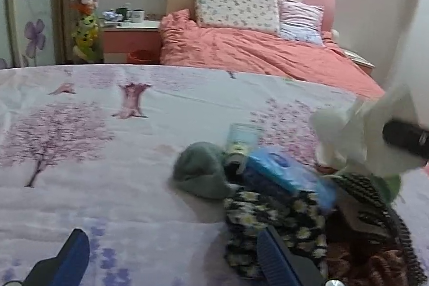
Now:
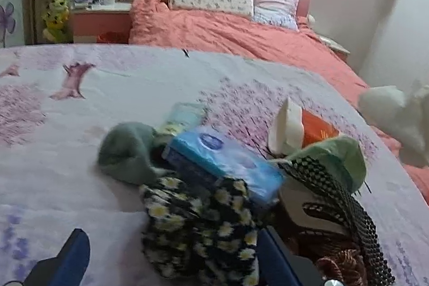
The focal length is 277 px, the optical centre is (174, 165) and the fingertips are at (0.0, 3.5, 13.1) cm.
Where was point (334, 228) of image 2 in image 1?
[381, 232]
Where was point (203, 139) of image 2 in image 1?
[272, 158]
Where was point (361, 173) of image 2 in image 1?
[396, 185]
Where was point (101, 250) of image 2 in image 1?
[186, 257]
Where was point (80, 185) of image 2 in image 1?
[158, 199]
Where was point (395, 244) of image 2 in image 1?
[426, 248]
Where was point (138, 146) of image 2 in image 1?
[215, 164]
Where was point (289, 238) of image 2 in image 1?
[342, 241]
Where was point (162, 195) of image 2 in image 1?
[247, 206]
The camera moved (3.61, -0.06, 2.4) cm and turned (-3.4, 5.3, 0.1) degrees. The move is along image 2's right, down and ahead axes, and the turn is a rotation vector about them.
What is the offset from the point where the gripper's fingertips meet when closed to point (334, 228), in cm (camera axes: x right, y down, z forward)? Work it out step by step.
Match in image 1: (381, 232)
Lens distortion: too large to triangulate
Depth ~ 14.8 cm
Right of the camera ~ 10.0 cm
Down from the camera ~ 3.9 cm
From the fingertips = (right, down, depth) - fingertips = (10.0, 3.9, 14.8) - (0.0, 3.5, 13.1) = (10.0, 0.4, 1.7) cm
Is that point where the fingertips would close? no
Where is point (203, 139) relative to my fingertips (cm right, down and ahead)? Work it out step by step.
Match in image 1: (272, 158)
Lens distortion: too large to triangulate
Depth ~ 18.7 cm
Right of the camera = (x - centre x) * depth / focal length = (203 - 174) * 18.7 / 277 = 2.0 cm
Down from the camera = (y - centre y) * depth / focal length = (139 - 165) * 18.7 / 277 = -1.8 cm
From the fingertips = (right, down, depth) - fingertips = (2.0, -1.8, 18.7) - (0.0, 3.5, 13.1) = (2.0, -5.3, 5.6) cm
Is that point where the fingertips would close? no
